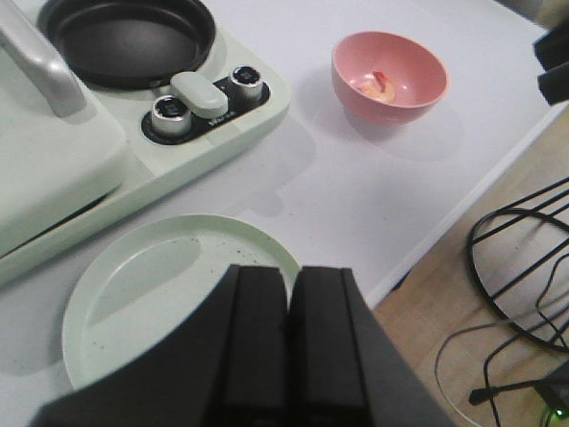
- Could you tell me how far apart the surface at column 489, row 35 and the surface at column 460, row 294 really are?
(A) 64.2 cm (B) 101.3 cm (C) 40.7 cm (D) 159.8 cm
- (B)
- Can you tell me whether the surface at column 156, row 387 or the surface at column 416, row 184 is closer to the camera?
(A) the surface at column 156, row 387 (B) the surface at column 416, row 184
- (A)
- Give the depth of the surface at column 143, row 362 relative to the camera.
(A) 13.3 cm (B) 7.6 cm (C) 4.3 cm
- (B)
- Does the surface at column 460, row 294 or the surface at column 489, row 35 sit farther from the camera?
(A) the surface at column 489, row 35 (B) the surface at column 460, row 294
- (B)
- Can you tell how far the surface at column 294, row 182 is from the camera?
(A) 11.5 cm (B) 48.6 cm (C) 30.0 cm (D) 18.6 cm
- (B)
- Need depth of the surface at column 432, row 265 from the camera.
(A) 102.4 cm (B) 158.5 cm
- (B)
